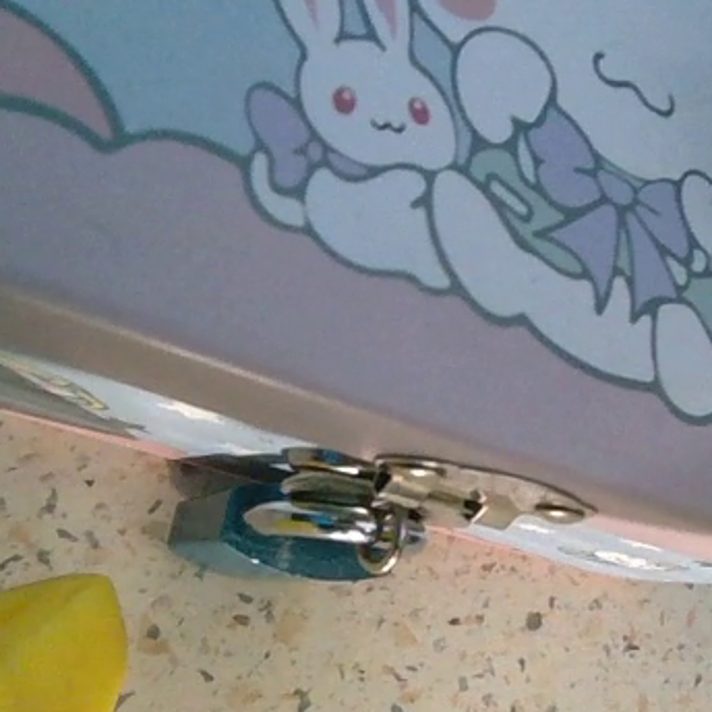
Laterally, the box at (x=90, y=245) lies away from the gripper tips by 2 centimetres left.
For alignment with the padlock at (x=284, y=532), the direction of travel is left.
